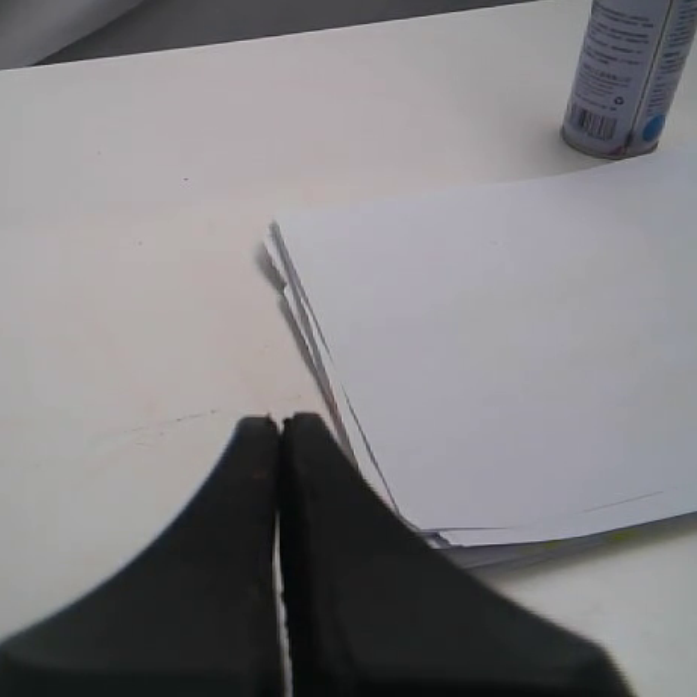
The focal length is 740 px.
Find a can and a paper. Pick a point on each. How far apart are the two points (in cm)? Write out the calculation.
Can: at (632, 62), depth ≈ 44.3 cm
Paper: at (534, 351), depth ≈ 34.4 cm
Gap in the image plane ≈ 18.8 cm
Depth gap = 44.3 − 34.4 = 9.9 cm
Distance = √(gap in the image plane² + depth gap²) = √(18.8² + 9.9²) = 21.2 cm
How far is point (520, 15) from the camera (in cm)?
66.9
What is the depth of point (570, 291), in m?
0.374
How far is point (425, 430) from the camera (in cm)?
31.1
